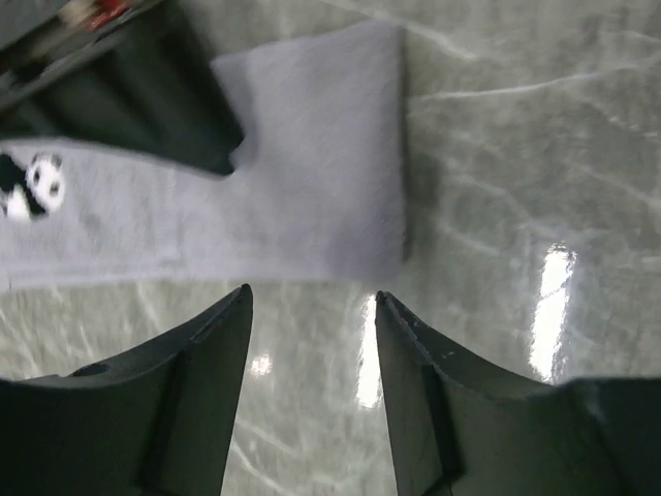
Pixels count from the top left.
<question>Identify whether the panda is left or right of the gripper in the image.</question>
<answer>Measured against the claw, the panda lies left.</answer>
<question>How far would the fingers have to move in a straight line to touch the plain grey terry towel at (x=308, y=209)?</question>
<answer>The Euclidean distance from the gripper fingertips to the plain grey terry towel is 3.8 inches.</answer>
